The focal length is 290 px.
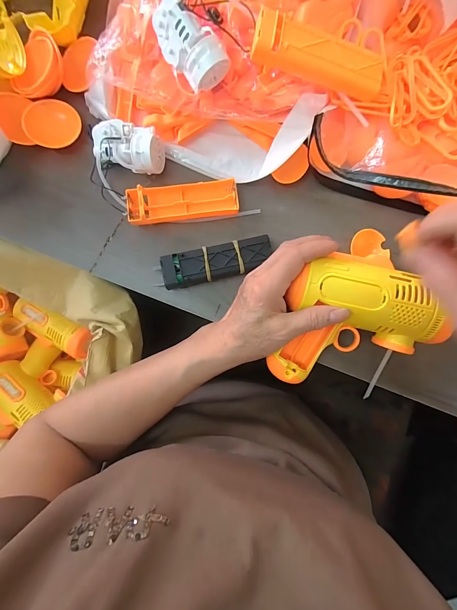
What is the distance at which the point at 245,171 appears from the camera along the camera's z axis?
304 mm

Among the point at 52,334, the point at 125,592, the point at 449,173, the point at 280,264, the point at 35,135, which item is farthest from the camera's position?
the point at 52,334

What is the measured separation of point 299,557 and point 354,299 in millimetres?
179

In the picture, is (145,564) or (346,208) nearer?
(145,564)

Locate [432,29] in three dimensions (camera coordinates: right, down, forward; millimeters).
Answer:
(189, -254, 265)

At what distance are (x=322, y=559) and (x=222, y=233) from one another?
0.27m

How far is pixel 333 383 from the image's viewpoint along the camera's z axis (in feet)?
1.37

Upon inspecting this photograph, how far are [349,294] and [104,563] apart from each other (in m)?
0.23

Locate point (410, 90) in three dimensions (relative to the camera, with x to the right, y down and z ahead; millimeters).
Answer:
(163, -192, 256)

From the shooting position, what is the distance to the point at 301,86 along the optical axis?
24.5cm

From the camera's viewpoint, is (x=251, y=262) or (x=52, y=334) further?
(x=52, y=334)

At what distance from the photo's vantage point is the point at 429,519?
0.48 metres

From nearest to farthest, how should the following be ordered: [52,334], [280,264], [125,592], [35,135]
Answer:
1. [125,592]
2. [280,264]
3. [35,135]
4. [52,334]

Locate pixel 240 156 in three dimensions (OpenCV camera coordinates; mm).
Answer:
(13, -158, 305)

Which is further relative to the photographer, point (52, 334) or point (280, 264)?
point (52, 334)

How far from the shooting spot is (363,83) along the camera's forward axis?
0.781 ft

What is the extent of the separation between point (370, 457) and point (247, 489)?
0.917 ft

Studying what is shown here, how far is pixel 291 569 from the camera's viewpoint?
0.16 m

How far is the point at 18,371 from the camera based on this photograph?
430 mm

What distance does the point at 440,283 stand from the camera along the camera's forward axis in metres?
0.17

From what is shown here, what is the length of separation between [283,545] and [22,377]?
0.42 meters

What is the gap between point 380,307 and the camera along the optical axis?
0.776 ft

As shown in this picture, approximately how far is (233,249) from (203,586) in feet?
0.79
